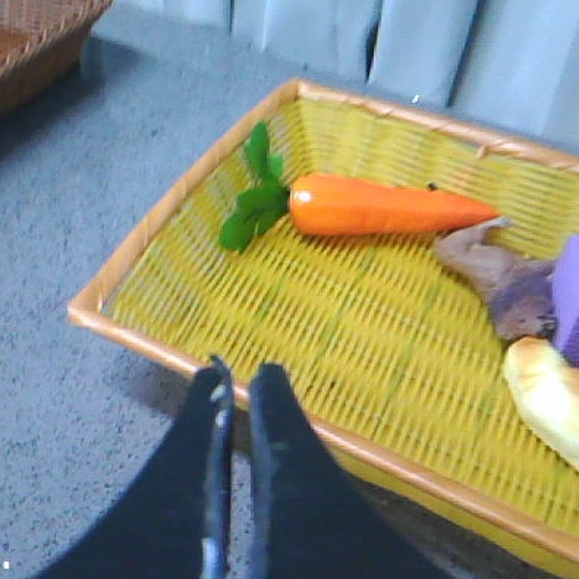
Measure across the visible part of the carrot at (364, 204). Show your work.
Real size ≈ 13.3 cm
Opposite edges: (289, 204), (485, 204)
Apparent size = 485 - 289 = 196 px
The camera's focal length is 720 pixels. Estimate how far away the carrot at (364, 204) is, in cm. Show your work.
Depth = focal length × real size / apparent size = 720 × 13.3 / 196 = 48.9 cm
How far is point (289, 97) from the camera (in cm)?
53.7
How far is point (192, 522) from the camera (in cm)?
7.2
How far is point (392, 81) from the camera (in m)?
0.676
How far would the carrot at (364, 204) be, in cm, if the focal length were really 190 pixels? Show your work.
Depth = focal length × real size / apparent size = 190 × 13.3 / 196 = 12.9 cm
